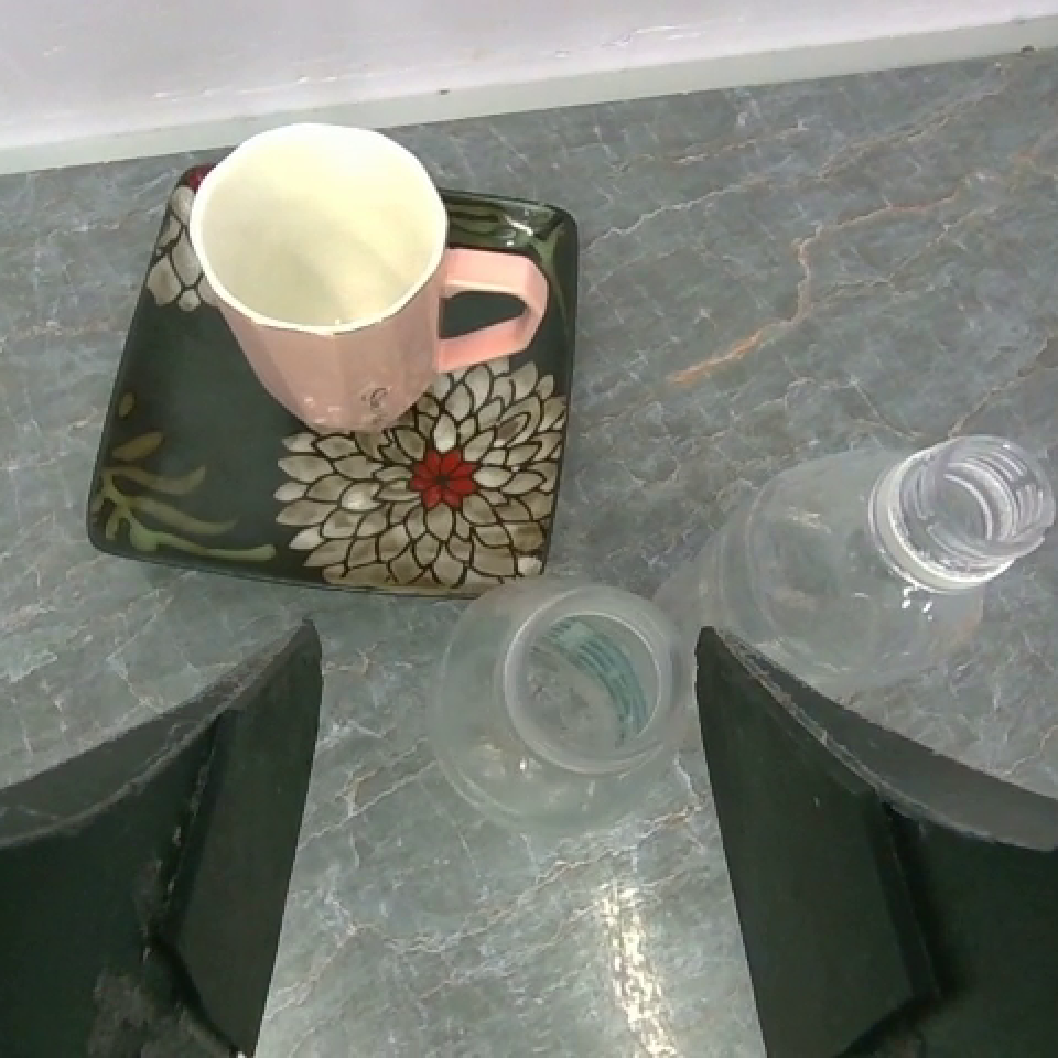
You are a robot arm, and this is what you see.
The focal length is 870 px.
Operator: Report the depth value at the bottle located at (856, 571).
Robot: 199 millimetres
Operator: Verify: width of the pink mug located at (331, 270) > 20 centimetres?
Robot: no
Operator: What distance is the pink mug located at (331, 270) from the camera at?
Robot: 316 millimetres
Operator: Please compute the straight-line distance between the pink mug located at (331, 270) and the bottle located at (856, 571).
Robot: 215 millimetres
